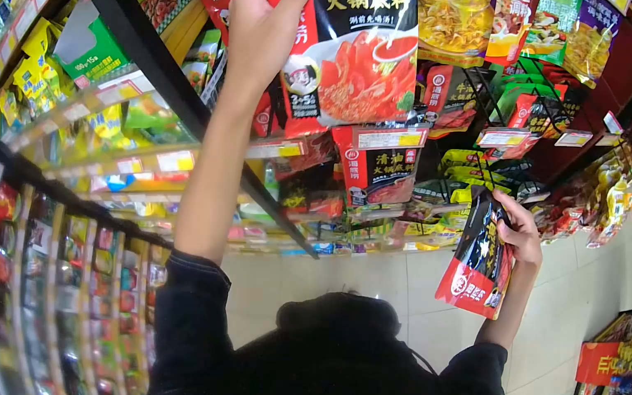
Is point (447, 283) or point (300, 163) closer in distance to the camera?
point (447, 283)

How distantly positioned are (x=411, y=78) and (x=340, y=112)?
0.277ft

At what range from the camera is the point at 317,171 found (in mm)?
718

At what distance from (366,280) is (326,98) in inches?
56.64

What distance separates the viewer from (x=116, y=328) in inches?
35.49

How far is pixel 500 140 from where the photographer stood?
11.90 inches

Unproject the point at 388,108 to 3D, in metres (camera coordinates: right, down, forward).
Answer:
(0.077, -0.092, 0.247)

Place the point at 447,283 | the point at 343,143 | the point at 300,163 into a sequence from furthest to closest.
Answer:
the point at 300,163
the point at 343,143
the point at 447,283

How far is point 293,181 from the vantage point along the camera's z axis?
2.343ft

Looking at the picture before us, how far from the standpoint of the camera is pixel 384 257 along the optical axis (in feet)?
4.77

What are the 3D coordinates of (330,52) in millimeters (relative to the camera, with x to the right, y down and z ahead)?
(14, -132, 205)

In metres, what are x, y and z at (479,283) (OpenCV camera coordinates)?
(0.221, 0.121, 0.278)

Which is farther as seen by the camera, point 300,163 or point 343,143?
point 300,163

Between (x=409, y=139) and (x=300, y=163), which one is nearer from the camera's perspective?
(x=409, y=139)

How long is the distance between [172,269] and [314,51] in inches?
12.16

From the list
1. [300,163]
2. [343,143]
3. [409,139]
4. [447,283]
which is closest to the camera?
[447,283]

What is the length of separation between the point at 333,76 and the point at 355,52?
0.03 m

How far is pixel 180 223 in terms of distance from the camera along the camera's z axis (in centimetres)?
27.5

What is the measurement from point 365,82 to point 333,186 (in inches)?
21.02

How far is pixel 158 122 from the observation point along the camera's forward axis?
1.182ft

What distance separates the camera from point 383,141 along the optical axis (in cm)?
32.2

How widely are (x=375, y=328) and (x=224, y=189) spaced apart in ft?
1.59

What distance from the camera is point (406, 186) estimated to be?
485 millimetres
